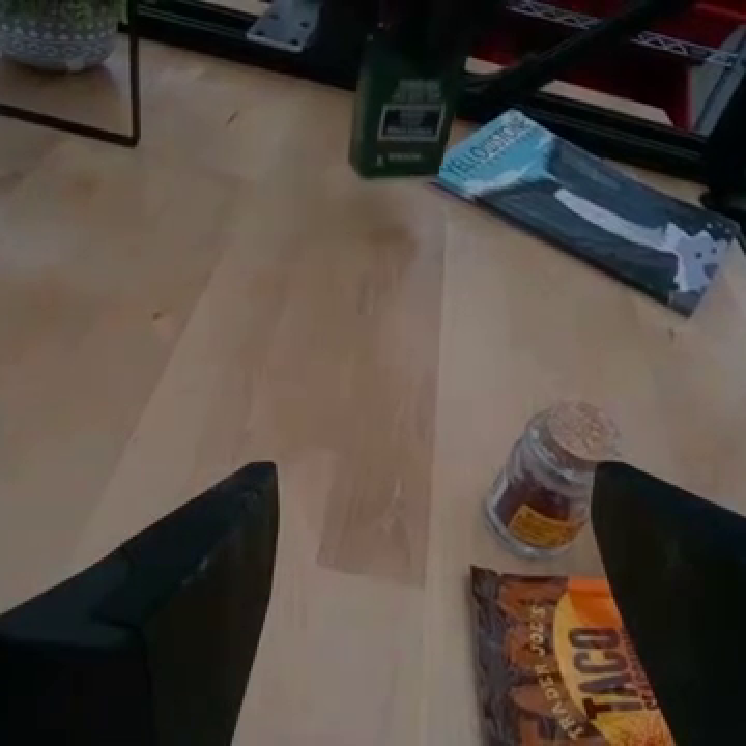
Input: Is the jar at (535, 504) located at a straight-line distance of at most 200 mm from the gripper's fingertips?
Output: Yes
Input: Avoiding the crinkled orange packet at (564, 684): gripper up or down in frame?
Output: up
Input: Which sideways direction should the gripper take to line up with the crinkled orange packet at (564, 684)?
Output: right
